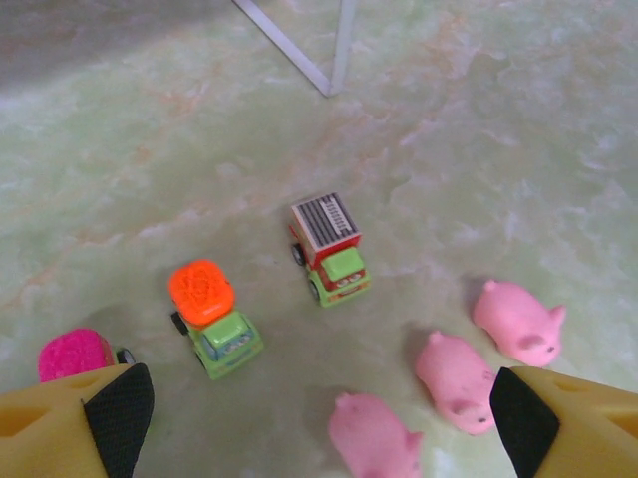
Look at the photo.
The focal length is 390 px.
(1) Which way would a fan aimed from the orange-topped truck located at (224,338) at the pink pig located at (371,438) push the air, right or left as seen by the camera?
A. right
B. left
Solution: A. right
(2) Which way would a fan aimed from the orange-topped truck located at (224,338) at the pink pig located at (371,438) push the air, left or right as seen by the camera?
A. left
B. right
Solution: B. right
